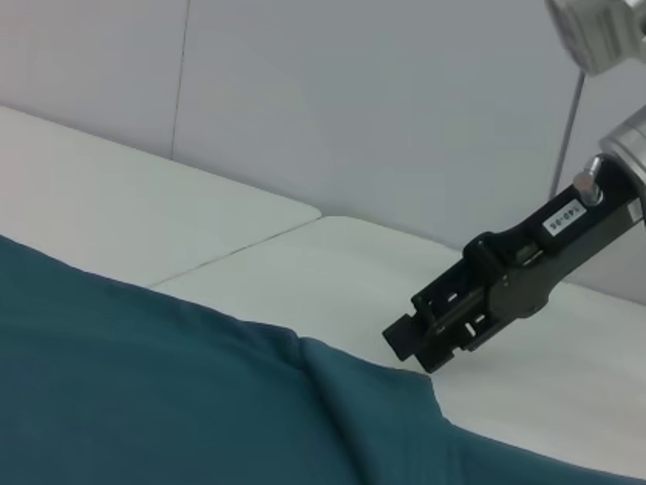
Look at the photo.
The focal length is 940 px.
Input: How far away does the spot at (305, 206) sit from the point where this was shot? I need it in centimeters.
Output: It's about 89.5 centimeters away.
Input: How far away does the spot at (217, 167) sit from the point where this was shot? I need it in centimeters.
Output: It's about 95.1 centimeters away.
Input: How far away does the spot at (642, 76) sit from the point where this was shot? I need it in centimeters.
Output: It's about 75.7 centimeters away.
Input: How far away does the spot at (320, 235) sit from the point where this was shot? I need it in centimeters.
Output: It's about 81.8 centimeters away.
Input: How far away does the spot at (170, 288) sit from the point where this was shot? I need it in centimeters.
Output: It's about 63.8 centimeters away.
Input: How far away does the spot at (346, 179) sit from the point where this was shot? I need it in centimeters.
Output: It's about 88.9 centimeters away.
